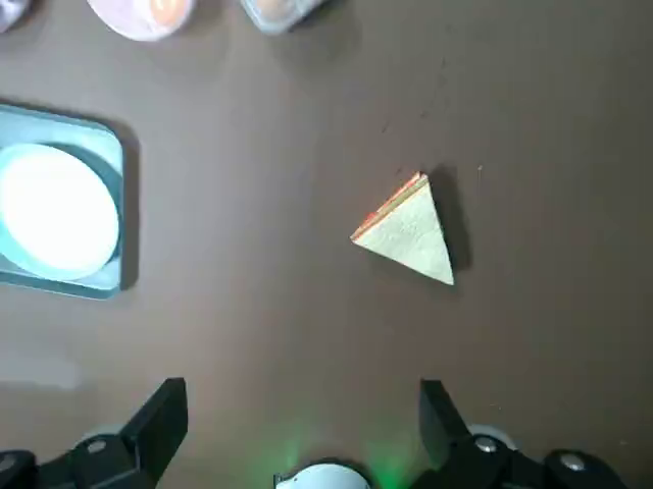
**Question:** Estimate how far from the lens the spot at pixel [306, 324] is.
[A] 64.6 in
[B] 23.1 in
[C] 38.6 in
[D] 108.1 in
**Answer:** [B] 23.1 in

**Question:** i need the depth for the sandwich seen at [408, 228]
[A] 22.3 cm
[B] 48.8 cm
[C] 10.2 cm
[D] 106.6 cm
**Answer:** [B] 48.8 cm

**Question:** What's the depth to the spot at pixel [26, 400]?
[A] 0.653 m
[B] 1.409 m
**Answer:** [A] 0.653 m

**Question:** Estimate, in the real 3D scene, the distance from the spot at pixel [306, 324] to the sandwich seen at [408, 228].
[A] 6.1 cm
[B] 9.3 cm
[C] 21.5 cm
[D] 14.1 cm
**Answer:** [C] 21.5 cm

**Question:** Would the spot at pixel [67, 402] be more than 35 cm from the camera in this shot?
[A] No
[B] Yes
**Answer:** [B] Yes

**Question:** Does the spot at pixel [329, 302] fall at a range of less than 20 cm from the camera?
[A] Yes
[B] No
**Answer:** [B] No

